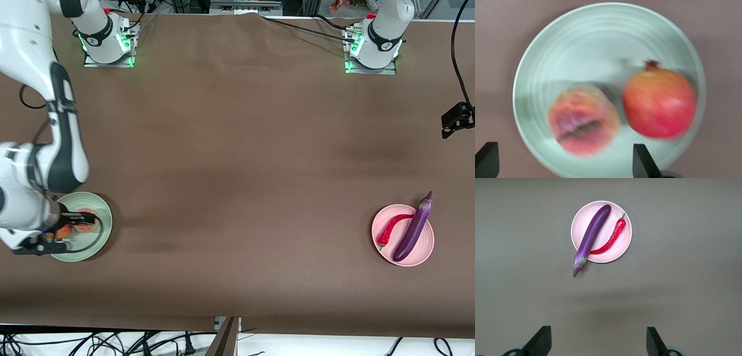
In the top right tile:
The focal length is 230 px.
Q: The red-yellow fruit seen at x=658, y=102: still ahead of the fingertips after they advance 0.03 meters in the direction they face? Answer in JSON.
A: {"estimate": true}
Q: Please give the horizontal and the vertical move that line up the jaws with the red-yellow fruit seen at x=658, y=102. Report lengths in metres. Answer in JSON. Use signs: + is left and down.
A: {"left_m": -0.086, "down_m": -0.016}
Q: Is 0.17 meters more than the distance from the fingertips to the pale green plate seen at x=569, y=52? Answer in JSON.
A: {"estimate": true}
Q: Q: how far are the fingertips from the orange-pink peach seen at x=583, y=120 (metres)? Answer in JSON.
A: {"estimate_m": 0.065}
